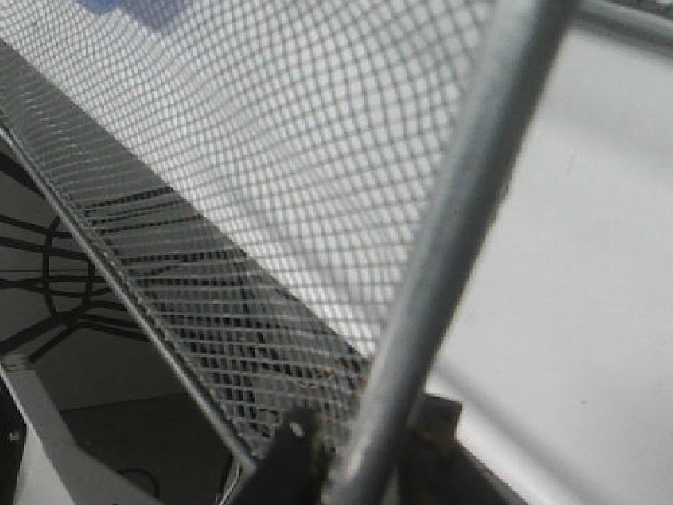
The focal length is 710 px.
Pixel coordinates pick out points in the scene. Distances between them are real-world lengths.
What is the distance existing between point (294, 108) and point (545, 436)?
0.509 feet

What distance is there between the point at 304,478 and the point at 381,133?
0.169 metres

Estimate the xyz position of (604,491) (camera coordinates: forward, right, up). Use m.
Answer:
(0.181, 0.069, -0.062)

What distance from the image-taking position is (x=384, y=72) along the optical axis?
0.790 ft

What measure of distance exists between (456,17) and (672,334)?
0.368 feet

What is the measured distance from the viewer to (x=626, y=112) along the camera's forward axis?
17.7cm

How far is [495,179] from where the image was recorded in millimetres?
70

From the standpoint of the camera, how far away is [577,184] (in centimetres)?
18.7

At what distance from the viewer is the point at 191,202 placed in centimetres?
33.5

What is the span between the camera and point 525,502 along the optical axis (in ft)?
0.653

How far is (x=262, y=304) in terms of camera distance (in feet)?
0.955

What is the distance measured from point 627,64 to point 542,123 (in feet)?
0.086

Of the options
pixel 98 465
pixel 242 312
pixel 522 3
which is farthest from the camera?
pixel 98 465

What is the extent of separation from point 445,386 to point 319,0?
14.8cm

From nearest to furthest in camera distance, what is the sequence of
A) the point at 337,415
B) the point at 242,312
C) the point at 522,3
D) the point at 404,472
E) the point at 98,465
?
1. the point at 522,3
2. the point at 404,472
3. the point at 337,415
4. the point at 242,312
5. the point at 98,465

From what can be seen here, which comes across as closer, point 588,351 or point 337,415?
point 588,351

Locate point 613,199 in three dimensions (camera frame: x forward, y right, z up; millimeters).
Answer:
(179, 70, 13)

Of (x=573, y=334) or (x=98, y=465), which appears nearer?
(x=573, y=334)

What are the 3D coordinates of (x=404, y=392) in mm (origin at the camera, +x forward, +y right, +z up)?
(79, 8, -16)

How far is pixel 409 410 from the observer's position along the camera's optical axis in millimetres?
81

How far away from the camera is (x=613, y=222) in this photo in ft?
0.588

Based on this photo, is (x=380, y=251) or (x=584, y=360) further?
(x=380, y=251)
